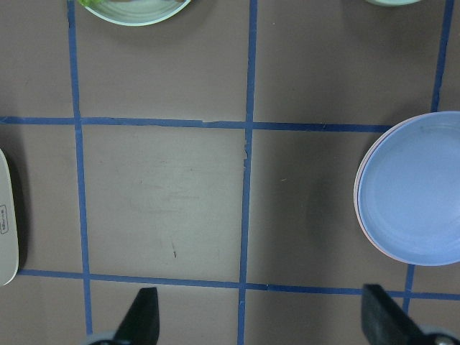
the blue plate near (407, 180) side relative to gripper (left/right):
Right
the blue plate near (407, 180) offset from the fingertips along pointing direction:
11.7 in
